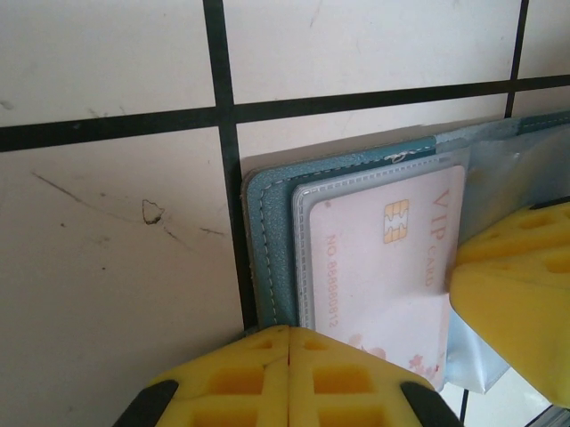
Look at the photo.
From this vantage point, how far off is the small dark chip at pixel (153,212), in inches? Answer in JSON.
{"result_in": 3}
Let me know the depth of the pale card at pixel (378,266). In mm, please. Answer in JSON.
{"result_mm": 97}
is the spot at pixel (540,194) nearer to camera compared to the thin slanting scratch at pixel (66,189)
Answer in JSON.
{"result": false}
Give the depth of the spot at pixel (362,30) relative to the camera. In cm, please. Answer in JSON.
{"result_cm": 8}
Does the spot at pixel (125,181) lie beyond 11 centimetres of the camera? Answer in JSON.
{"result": false}
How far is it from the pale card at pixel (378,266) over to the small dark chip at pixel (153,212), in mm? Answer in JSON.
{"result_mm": 60}
